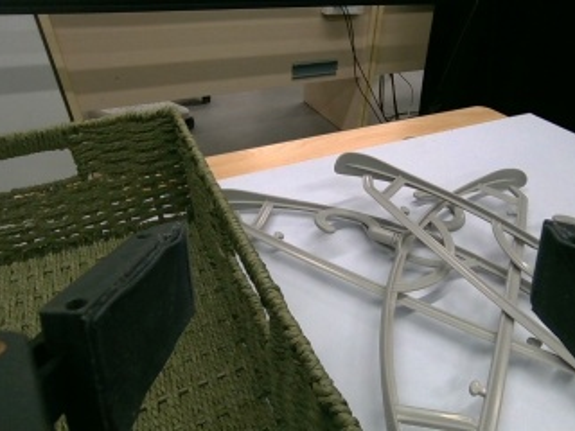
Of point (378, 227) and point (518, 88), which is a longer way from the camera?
point (518, 88)

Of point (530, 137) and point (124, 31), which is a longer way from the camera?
point (124, 31)

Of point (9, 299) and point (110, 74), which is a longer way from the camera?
point (110, 74)

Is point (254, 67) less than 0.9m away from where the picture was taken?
no

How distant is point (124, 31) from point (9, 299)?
1.2m

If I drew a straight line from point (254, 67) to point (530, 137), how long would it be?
1.1m

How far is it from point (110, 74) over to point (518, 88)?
1.4m

